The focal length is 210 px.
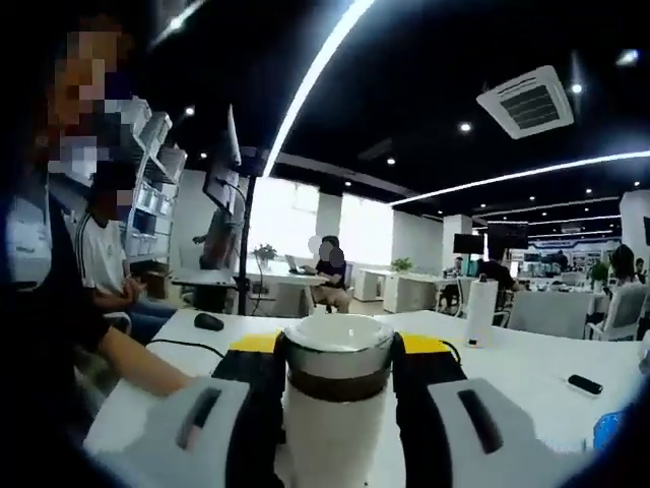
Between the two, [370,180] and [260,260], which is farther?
[370,180]

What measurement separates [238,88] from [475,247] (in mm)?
4591

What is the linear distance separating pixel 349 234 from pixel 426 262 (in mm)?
2464

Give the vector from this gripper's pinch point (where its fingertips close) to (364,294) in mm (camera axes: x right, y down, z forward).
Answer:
(569, 1222, 4408)

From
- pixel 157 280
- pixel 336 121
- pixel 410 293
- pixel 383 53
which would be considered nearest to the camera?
pixel 383 53

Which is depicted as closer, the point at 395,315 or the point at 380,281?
the point at 395,315

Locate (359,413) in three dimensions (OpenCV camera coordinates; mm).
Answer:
(11, 87, 78)

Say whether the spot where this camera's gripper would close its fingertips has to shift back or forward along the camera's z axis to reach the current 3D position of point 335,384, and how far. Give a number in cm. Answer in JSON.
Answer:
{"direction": "back", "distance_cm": 4.9}

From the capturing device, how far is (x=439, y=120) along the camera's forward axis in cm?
239.7

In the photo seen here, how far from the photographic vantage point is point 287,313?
8.852 feet

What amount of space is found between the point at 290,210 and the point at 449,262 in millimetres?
4366

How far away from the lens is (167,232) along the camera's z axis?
271.0cm

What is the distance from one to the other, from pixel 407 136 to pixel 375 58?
1558 mm

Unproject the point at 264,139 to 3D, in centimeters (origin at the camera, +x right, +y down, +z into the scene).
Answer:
(-128.0, -168.4, 335.5)

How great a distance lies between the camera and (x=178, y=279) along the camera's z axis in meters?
0.64

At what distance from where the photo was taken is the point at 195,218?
358.7cm

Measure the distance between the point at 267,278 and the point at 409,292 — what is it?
2740 millimetres

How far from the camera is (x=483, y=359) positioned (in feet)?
1.39

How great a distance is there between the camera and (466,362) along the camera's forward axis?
0.43m

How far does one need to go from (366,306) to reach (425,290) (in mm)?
1224

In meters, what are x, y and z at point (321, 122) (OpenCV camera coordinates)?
(-0.241, -1.706, 2.917)

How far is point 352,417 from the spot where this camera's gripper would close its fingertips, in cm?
6.1

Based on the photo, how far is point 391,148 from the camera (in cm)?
340.8

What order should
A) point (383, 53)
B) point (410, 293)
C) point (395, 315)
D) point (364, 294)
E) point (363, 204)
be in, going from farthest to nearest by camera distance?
point (363, 204) → point (364, 294) → point (410, 293) → point (383, 53) → point (395, 315)

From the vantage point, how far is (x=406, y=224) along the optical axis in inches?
228.02

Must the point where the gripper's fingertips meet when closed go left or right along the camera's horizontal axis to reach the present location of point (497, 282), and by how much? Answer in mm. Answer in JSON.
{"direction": "right", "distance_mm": 530}

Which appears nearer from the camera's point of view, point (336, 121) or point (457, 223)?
point (336, 121)
